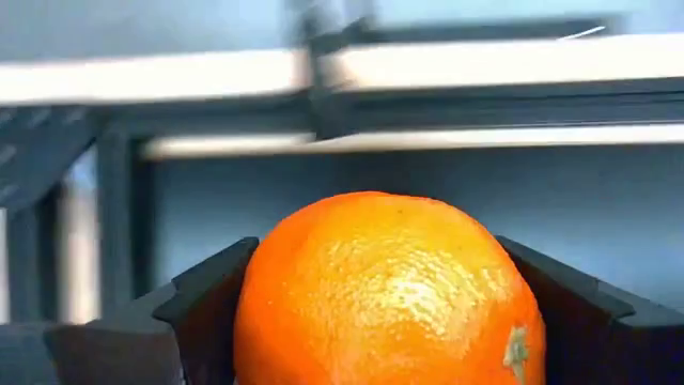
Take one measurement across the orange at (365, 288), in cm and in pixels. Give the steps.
Real size: about 6.2 cm
Opposite edges: (243, 288), (528, 288)
Apparent size = 528 - 243 = 285 px
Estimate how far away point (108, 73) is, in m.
0.178
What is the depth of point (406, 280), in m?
0.066
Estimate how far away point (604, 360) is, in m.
0.065
